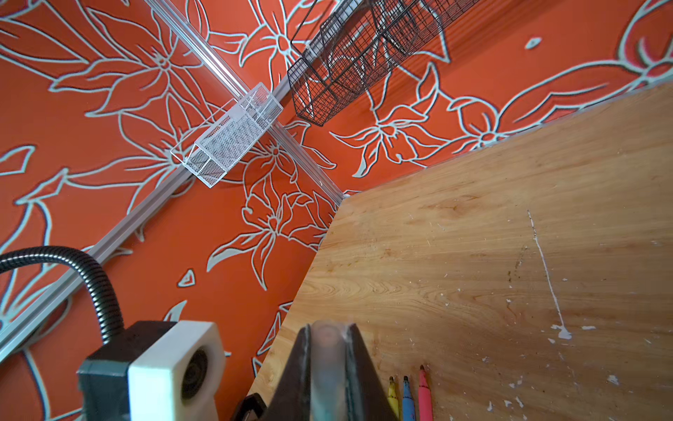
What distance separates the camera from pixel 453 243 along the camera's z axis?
1.374 ft

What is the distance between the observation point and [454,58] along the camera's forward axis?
462 mm

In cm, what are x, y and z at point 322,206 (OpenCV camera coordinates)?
(-2.4, 0.8, 87.0)

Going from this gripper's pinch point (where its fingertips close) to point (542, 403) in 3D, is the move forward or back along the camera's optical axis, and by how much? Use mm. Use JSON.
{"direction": "forward", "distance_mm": 135}

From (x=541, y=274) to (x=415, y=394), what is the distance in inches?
8.53

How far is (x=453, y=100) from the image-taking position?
51.5 cm

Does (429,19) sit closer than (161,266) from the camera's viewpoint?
Yes

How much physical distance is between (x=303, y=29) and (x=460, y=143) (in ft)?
1.465

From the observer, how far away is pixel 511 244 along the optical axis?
0.346 metres

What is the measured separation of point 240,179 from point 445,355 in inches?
24.44

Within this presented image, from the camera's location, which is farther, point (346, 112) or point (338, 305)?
point (346, 112)

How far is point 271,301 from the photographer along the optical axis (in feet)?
2.231

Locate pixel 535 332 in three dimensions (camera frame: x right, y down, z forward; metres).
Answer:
(0.234, 0.136, 0.267)

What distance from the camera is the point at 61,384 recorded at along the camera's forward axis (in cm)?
41.4

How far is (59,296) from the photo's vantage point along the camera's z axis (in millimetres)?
416

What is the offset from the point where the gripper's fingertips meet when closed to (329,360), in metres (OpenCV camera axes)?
(0.001, -0.005, -0.021)

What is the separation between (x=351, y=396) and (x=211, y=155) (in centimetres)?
52.7

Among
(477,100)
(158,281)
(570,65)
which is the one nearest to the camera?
(570,65)

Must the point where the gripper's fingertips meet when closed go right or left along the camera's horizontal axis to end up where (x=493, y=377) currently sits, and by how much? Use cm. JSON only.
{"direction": "right", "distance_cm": 18.7}

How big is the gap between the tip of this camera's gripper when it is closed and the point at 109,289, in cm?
13.4

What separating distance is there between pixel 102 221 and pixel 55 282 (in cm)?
12.1

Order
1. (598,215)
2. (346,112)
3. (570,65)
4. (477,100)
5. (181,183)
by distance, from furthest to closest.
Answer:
(346,112), (181,183), (477,100), (570,65), (598,215)

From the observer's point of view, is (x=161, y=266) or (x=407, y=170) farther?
(x=407, y=170)

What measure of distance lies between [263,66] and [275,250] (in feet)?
1.621

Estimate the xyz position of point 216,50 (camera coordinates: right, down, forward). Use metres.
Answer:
(-0.330, -0.419, 0.690)

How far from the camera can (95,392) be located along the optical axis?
9.3cm

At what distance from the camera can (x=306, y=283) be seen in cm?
67.7
